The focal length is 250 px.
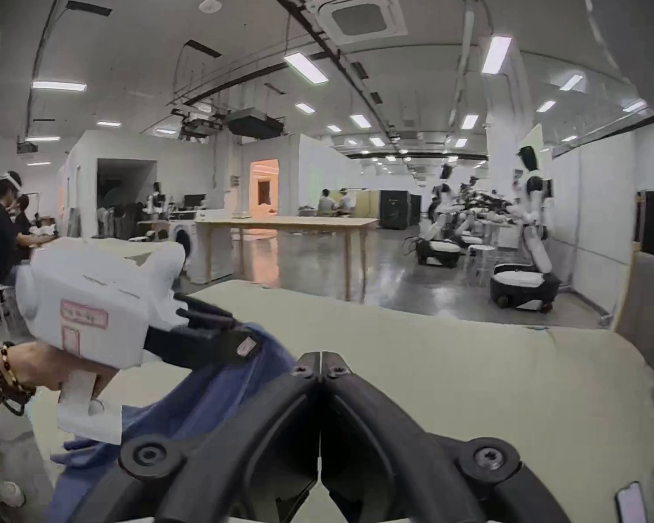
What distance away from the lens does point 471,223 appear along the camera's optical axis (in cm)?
436.1

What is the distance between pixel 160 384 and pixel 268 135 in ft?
25.877

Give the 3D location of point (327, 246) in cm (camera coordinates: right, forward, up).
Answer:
(0.0, 561.0, 34.7)

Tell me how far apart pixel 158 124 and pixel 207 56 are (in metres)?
2.531

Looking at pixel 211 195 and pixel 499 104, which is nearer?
pixel 499 104

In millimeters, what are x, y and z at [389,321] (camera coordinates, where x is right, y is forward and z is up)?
(239, 916, -230)

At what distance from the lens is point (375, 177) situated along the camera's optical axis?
799.2 centimetres

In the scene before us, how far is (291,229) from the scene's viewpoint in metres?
1.989

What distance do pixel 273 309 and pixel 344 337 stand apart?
0.358 meters

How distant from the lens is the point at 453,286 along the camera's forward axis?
2.676 meters

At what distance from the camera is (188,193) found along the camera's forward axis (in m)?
6.699

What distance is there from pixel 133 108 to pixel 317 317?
8027 mm

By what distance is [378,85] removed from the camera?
263.57 inches

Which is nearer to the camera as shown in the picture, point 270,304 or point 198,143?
point 270,304

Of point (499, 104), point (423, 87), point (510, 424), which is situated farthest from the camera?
point (423, 87)

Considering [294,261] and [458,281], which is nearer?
[458,281]

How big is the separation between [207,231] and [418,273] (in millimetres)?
2730

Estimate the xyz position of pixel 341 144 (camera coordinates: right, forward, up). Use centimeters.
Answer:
(53.3, 827.8, 421.7)

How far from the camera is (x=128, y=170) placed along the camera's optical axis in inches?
213.52

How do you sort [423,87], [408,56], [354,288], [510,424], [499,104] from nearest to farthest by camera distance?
[510,424] < [354,288] < [499,104] < [408,56] < [423,87]

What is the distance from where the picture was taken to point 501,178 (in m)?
4.388

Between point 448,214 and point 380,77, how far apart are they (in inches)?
225.60

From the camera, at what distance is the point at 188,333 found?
0.589 ft
